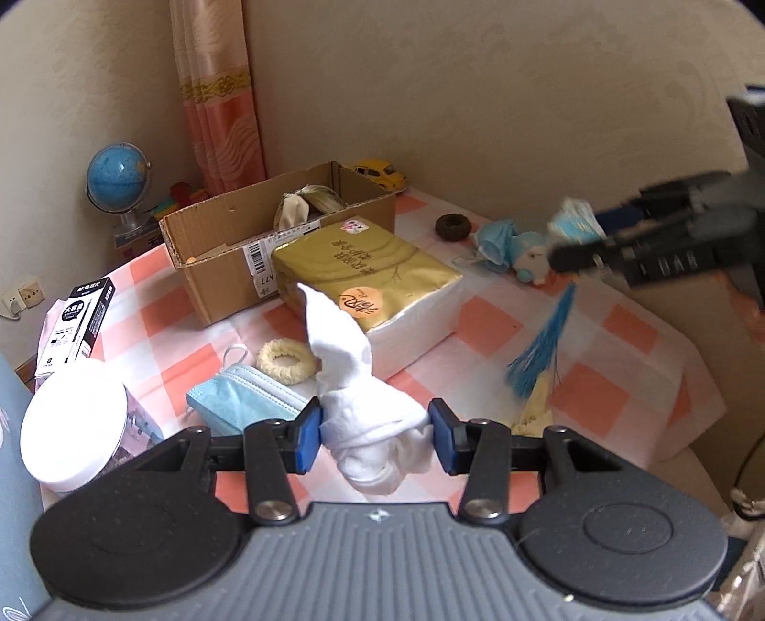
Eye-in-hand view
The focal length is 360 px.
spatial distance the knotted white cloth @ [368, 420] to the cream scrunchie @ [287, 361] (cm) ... 16
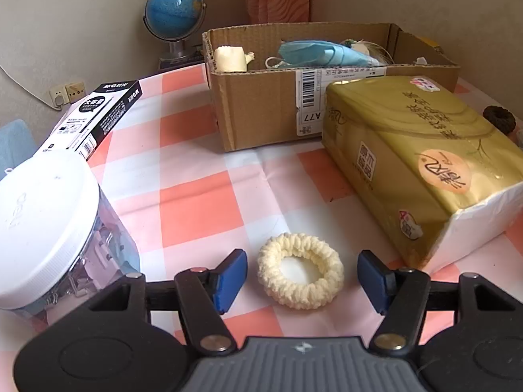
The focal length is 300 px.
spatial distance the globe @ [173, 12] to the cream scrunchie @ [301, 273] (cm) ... 95
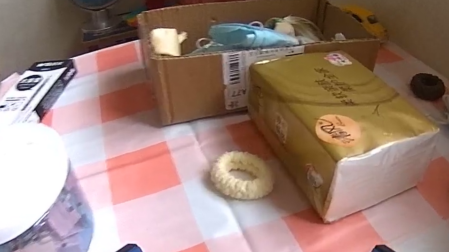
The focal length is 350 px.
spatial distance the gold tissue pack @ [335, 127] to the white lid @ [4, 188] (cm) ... 21
